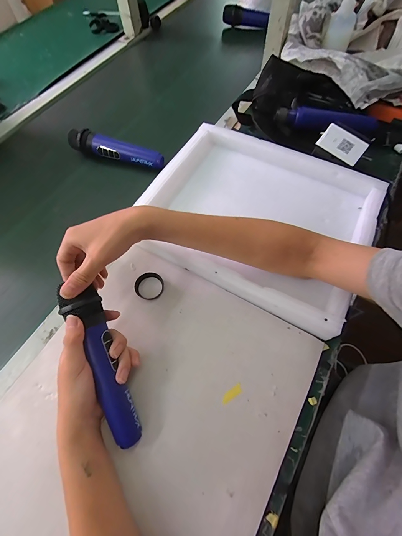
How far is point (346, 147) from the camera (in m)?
0.452
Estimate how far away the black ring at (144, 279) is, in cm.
38.9
